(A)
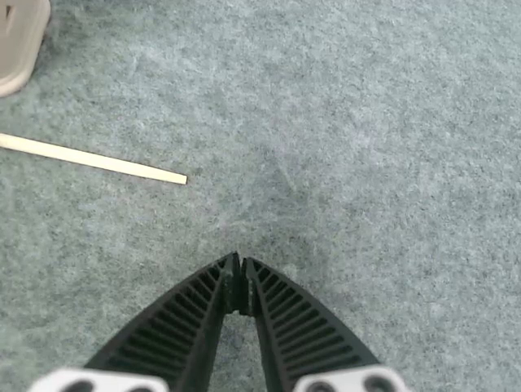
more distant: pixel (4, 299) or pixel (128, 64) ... Pixel (128, 64)
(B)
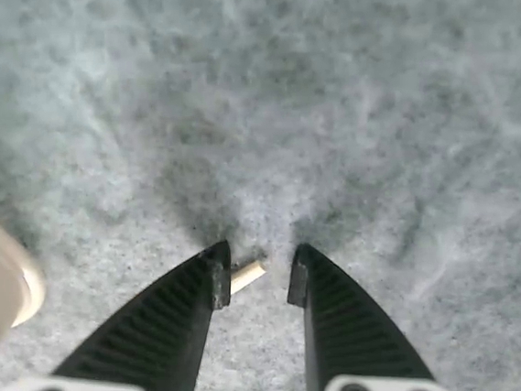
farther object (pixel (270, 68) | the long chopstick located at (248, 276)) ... The long chopstick located at (248, 276)
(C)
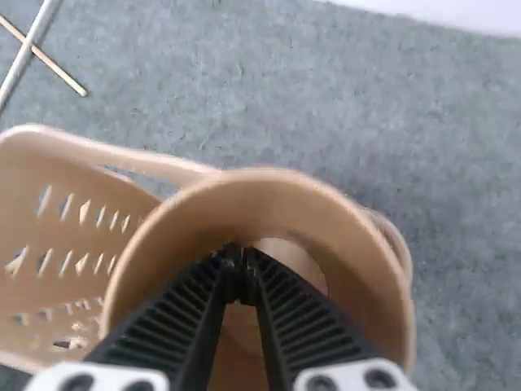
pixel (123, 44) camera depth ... 35.5 centimeters
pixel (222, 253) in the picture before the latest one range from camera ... 12.0 centimeters
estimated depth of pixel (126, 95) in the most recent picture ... 33.7 centimeters
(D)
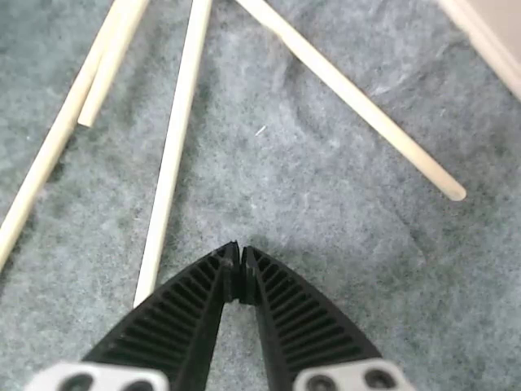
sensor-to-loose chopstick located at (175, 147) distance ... 12.1 centimeters
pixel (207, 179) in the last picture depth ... 12.7 centimeters
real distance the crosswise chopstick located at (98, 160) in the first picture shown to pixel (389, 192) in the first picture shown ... 16.8 centimeters
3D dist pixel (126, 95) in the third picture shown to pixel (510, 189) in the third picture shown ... 33.8 centimeters
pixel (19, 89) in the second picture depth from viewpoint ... 10.2 centimeters
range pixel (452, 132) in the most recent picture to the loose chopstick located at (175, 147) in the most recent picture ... 9.6 centimeters
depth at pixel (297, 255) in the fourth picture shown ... 13.1 centimeters
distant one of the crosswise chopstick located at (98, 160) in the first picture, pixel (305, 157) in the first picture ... Pixel (305, 157) in the first picture
